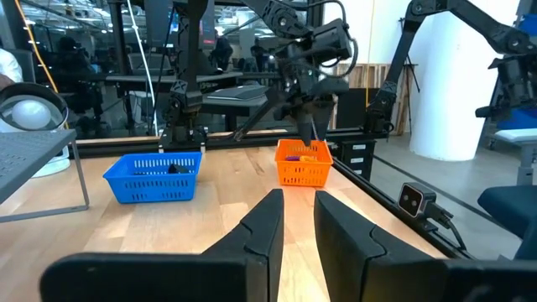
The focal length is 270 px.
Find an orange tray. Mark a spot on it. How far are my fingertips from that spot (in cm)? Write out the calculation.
Where the fingertips would meet: at (296, 200), depth ≈ 11.0 cm
Orange tray: at (304, 172), depth ≈ 52.8 cm
Forward = object depth − fingertip depth = 52.8 − 11.0 = 41.8 cm
Right of the fingertips ≈ 5.5 cm
Down from the fingertips ≈ 1.8 cm
Distance = √(forward² + right² + down²) = √(41.8² + 5.5² + 1.8²) = 42.2 cm
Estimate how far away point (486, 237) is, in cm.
139.5
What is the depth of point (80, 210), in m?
0.437
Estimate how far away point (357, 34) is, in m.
2.562
